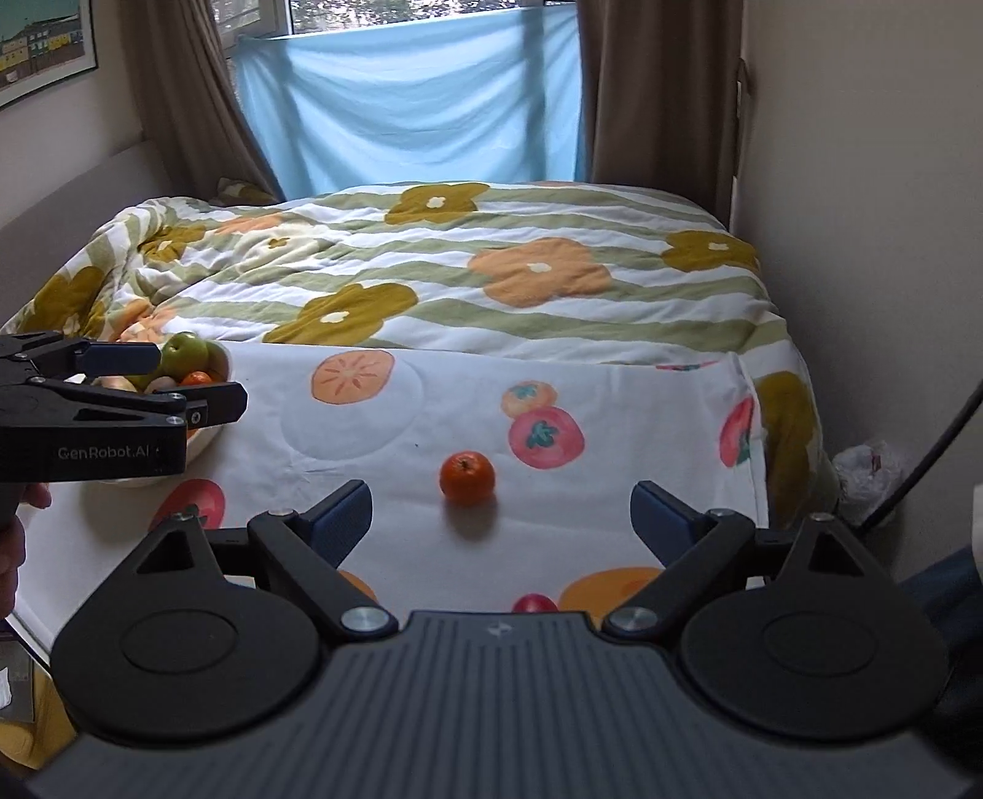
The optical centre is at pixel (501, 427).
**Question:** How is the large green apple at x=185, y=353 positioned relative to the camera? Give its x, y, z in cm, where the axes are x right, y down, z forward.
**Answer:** (-30.7, -2.6, 37.6)

